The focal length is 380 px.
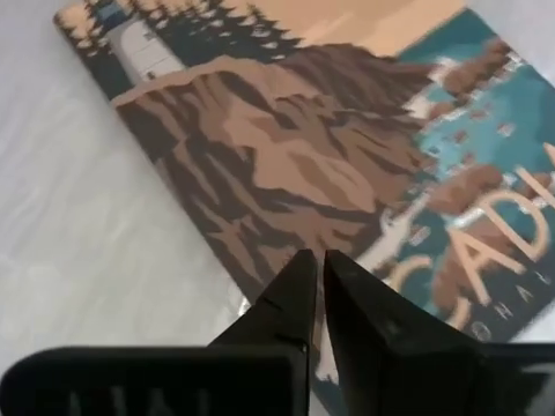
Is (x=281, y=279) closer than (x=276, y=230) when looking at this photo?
Yes

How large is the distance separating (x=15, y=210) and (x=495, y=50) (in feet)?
0.70

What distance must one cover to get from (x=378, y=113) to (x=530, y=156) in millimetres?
63

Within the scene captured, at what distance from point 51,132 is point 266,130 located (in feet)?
0.31

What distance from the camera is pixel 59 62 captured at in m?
0.17

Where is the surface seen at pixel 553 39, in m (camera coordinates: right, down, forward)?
(0.132, -0.081, 0.173)

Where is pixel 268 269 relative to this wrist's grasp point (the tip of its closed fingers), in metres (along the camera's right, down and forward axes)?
(-0.018, 0.005, 0.029)

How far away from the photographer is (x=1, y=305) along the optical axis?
0.14 m

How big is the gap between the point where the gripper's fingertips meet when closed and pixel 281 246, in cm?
3.4

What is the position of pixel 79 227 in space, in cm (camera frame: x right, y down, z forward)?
(-7.9, 0.8, 15.3)

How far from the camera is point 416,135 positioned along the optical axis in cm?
15.0

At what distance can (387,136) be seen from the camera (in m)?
0.15

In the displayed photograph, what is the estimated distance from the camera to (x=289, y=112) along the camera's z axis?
154 millimetres

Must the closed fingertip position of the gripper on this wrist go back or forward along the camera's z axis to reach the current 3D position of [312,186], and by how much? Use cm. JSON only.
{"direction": "forward", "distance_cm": 3.7}

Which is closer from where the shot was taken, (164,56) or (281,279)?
(281,279)

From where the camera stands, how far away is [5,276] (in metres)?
0.15

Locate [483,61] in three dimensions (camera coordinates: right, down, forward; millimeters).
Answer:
(90, -64, 159)

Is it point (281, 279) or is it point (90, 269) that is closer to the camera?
point (281, 279)

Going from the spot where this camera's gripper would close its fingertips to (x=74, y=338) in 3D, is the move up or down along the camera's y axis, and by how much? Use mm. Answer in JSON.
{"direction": "down", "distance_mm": 30}

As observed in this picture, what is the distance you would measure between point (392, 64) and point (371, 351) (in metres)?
0.13

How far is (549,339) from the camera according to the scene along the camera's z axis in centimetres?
13.4

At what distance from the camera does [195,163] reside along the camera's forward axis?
0.15 m

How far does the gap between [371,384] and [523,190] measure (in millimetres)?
117

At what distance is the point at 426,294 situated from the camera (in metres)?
0.13
